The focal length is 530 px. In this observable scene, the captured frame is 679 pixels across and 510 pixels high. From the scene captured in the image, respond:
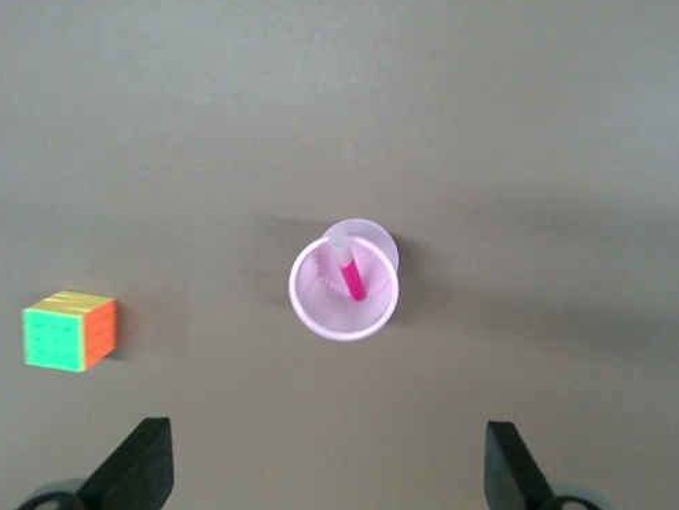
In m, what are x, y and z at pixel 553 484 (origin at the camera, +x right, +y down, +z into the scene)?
(0.226, 0.242, 0.550)

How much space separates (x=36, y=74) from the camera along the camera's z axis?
532 millimetres

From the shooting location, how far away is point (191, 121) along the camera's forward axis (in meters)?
0.520

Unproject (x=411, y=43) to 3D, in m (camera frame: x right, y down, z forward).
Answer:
(0.065, -0.190, 0.474)

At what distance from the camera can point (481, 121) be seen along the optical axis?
48.0 centimetres

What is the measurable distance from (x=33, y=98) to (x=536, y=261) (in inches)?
20.45

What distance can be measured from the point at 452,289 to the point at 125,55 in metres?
0.387

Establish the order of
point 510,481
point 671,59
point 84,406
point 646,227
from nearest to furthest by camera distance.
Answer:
point 510,481, point 671,59, point 646,227, point 84,406

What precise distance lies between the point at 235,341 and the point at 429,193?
0.253m

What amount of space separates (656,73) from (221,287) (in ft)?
1.487

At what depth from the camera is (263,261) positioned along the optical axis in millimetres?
541

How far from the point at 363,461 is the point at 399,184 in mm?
300

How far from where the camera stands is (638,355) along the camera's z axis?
20.01 inches

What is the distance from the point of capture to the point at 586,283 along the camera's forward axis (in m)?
0.500

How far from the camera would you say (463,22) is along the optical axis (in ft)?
1.519

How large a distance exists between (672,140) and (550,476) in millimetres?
355

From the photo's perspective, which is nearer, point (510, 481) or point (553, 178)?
point (510, 481)

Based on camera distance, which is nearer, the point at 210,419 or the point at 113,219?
the point at 113,219

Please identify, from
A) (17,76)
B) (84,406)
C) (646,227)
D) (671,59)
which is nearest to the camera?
(671,59)

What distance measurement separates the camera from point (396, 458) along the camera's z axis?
1.866 ft

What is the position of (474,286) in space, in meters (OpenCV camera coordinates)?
(0.132, 0.031, 0.515)

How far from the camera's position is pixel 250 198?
528 millimetres
